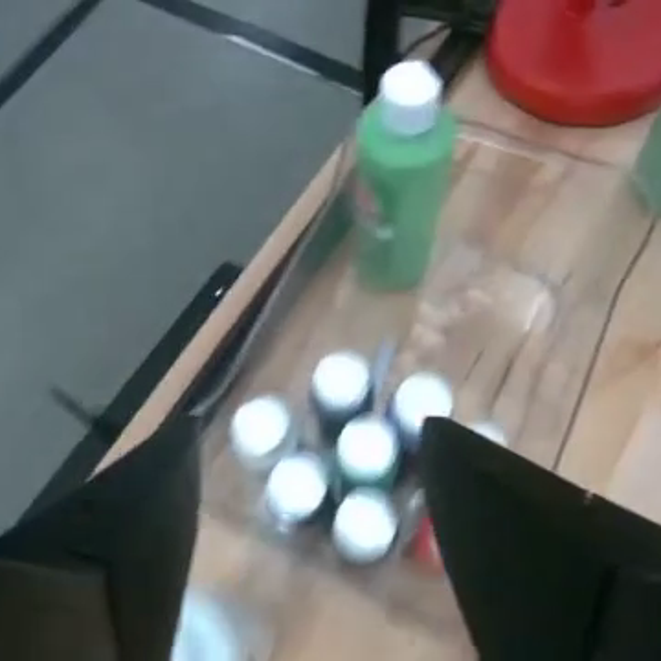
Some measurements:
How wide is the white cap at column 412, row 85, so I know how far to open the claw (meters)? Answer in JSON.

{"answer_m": 0.028}

